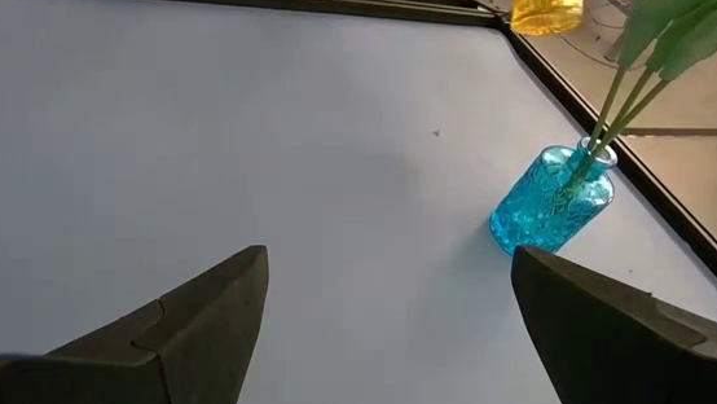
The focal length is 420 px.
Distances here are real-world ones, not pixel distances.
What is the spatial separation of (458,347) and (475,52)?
1.450ft

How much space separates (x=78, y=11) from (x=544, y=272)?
504mm

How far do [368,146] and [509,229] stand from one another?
0.484ft

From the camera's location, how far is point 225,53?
43.6cm

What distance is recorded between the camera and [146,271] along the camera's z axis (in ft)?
0.889

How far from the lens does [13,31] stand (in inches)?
14.81

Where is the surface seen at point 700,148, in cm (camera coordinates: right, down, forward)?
(198.3, -31.1, 240.0)

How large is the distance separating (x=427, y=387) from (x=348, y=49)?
0.387 m

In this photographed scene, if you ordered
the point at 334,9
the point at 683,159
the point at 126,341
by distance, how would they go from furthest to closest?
the point at 683,159
the point at 334,9
the point at 126,341

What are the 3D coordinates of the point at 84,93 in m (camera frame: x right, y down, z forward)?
(-0.229, -0.091, 0.351)

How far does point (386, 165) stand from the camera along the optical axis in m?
0.392

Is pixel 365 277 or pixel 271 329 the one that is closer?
pixel 271 329

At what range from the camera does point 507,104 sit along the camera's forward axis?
52.3 centimetres

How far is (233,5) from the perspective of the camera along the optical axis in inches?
19.81

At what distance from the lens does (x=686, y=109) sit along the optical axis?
8.776ft

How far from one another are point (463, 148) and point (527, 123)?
0.121 m

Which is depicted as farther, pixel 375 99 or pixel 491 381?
pixel 375 99

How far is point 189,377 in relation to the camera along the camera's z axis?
65 mm

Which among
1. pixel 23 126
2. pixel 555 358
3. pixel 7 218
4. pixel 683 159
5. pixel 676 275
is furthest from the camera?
pixel 683 159

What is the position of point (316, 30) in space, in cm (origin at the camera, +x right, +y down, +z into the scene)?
(-5.2, -21.1, 51.6)

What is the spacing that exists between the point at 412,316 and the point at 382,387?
0.181 ft

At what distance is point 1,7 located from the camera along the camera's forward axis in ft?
1.287

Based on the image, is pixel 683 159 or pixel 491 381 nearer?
pixel 491 381
